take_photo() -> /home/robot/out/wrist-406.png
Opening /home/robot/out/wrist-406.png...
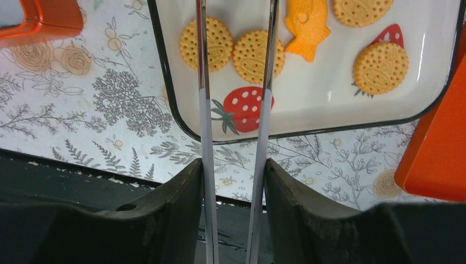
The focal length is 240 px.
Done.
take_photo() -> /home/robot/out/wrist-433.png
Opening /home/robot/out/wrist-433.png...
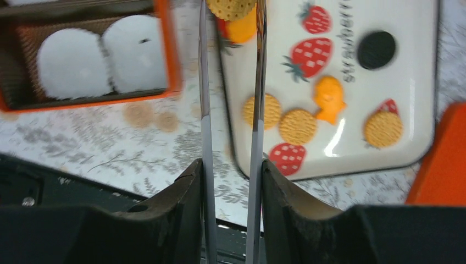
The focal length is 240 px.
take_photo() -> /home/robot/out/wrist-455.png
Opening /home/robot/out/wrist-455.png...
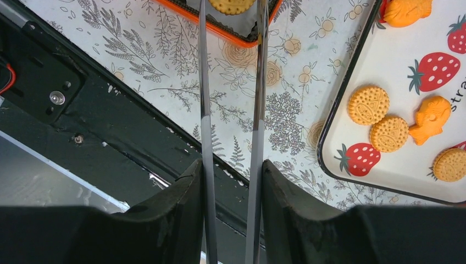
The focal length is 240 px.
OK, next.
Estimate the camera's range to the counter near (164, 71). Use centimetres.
Roughly 26.2 cm.
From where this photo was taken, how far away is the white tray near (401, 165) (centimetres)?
Roughly 32.4 cm.
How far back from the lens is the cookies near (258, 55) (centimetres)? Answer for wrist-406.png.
Roughly 21.5 cm.
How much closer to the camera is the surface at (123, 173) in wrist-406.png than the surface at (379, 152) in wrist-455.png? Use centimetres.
4.3 cm.
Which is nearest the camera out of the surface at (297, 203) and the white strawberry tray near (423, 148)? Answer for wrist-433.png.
The surface at (297, 203).
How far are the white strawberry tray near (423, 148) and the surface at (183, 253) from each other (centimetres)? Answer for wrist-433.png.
Roughly 35.8 cm.
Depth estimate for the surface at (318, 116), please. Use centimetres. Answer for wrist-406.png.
Roughly 24.9 cm.
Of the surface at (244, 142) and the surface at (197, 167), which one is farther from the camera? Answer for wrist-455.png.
The surface at (244, 142).
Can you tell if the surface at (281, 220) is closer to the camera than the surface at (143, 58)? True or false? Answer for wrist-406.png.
True.
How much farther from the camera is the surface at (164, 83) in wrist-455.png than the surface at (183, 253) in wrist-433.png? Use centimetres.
18.9 cm.
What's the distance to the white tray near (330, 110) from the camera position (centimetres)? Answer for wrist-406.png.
Roughly 24.6 cm.
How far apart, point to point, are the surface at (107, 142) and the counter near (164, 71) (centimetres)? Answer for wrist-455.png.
Roughly 10.9 cm.
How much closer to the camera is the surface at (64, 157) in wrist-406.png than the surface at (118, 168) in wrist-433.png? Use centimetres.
7.2 cm.
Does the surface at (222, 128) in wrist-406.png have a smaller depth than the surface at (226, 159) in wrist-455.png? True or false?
True.
